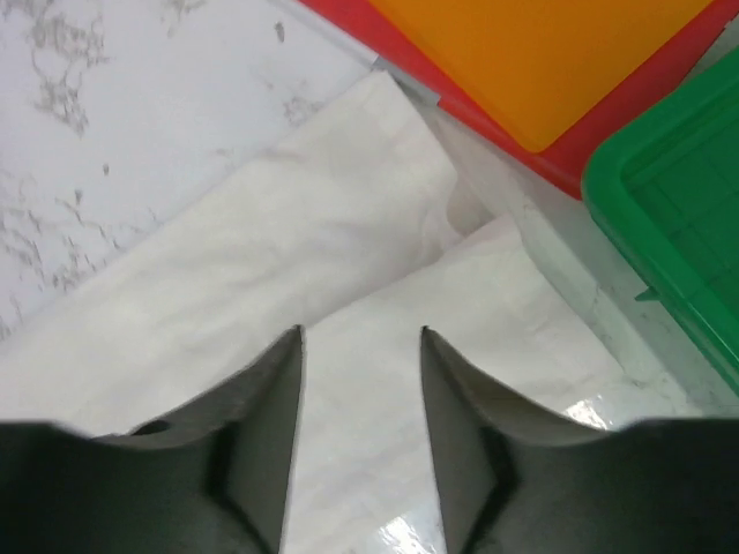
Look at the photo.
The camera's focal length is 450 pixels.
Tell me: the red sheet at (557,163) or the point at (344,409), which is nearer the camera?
The red sheet at (557,163).

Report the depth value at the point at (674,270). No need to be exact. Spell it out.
One hundred sixty-two millimetres.

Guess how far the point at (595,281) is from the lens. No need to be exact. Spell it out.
Two hundred twenty-four millimetres.

